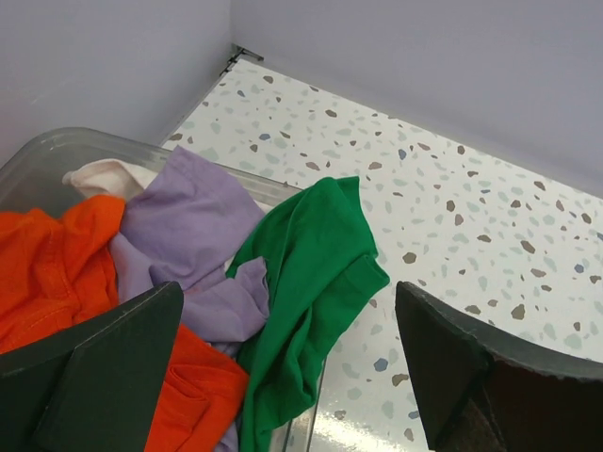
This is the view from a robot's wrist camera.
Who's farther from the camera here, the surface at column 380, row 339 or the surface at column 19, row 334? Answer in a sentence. The surface at column 380, row 339 is further away.
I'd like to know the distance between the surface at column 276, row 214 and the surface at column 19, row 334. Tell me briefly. 210 mm
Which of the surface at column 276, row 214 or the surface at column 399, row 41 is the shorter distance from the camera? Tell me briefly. Looks like the surface at column 276, row 214.
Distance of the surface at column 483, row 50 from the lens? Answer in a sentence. I'd say 493 mm.
